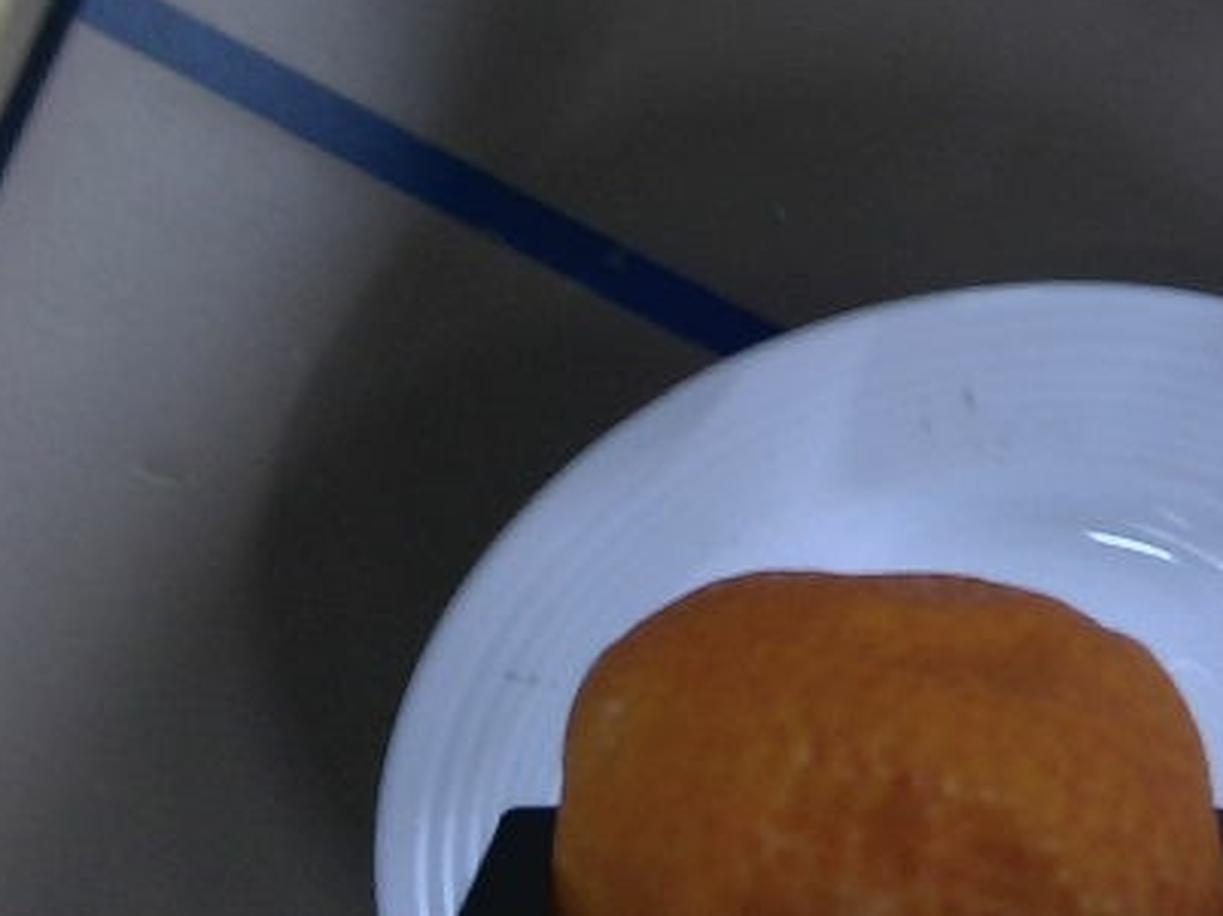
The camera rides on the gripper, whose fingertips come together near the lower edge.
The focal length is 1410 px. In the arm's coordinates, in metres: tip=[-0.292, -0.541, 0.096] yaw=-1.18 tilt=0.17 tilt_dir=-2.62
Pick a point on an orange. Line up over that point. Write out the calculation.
Orange: at (892, 835)
Going straight down, the gripper lands at: (832, 575)
Error right in the image ~ -0.001 m
Error up in the image ~ 0.026 m, after correcting for the viewing angle (in raw pixels, the point is below the landing spot)
Image right, in the arm's axes = (cos(yaw), sin(yaw)) = (cos(-1.18), sin(-1.18)) = (0.381, -0.925)
Image up, in the arm's axes = (-sin(yaw), cos(yaw)) = (0.925, 0.381)
Move = error right * image right + error up * image up = -0.001 * (0.381, -0.925) + 0.026 * (0.925, 0.381) = (0.024, 0.011) m
Target = tip + move = (-0.292, -0.541) + (0.024, 0.011) = (-0.268, -0.530) m
Length of the move = sqrt(0.024**2 + 0.011**2) = 0.026 m
Lined up to begin with (within 0.02 m)? 0.026 >= 0.02, so no
